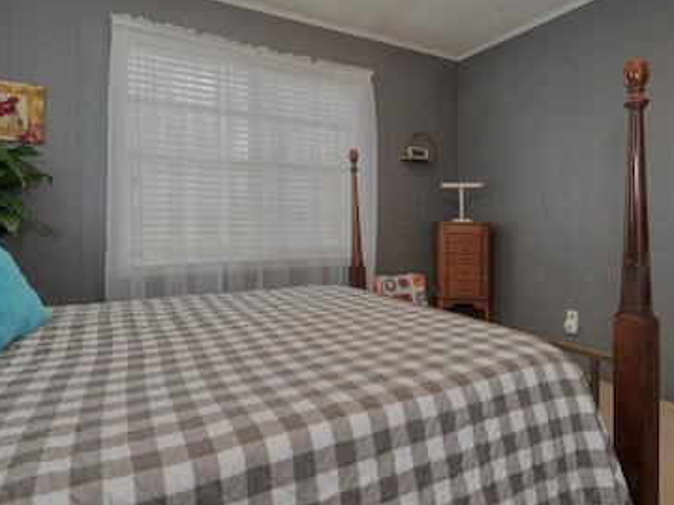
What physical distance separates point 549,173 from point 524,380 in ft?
8.19

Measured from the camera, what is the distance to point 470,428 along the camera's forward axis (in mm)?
895

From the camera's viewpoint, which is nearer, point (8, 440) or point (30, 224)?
point (8, 440)

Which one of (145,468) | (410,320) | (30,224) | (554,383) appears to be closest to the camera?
(145,468)

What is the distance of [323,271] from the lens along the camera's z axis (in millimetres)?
3124

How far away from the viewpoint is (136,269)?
2444 millimetres

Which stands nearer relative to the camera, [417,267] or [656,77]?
[656,77]

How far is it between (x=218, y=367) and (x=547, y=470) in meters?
0.78

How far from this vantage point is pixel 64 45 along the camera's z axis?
2.26 m

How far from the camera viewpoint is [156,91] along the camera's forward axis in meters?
2.45

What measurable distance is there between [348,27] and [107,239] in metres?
2.27

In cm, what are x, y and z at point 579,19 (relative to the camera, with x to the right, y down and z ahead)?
(162, -158, 281)

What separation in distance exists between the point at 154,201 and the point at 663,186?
2990 millimetres

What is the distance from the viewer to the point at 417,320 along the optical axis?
1.44m

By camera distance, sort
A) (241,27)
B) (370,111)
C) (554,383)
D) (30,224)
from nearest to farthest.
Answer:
(554,383), (30,224), (241,27), (370,111)

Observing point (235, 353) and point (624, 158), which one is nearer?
point (235, 353)

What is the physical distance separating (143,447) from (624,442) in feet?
3.92

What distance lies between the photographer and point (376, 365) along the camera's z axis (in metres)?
1.02

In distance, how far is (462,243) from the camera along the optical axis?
3255 millimetres

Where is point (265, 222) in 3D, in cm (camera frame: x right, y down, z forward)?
(-50, -22, 285)

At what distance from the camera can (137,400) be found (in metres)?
0.82

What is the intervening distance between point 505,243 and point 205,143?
2.40 metres

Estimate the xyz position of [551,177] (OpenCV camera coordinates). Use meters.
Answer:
(1.53, -0.55, 3.06)
